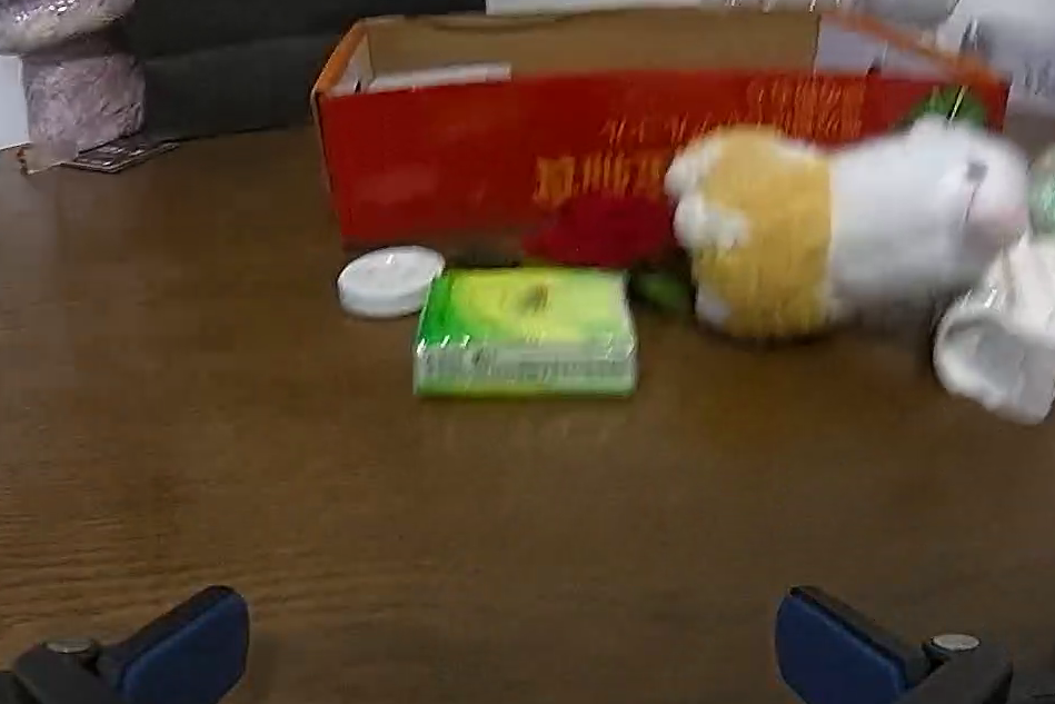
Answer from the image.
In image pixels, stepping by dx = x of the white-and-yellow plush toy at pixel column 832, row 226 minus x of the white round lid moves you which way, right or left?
right
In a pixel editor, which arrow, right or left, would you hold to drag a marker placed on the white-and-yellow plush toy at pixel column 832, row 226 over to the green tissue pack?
left
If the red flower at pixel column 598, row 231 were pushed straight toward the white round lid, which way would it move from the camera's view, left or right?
left
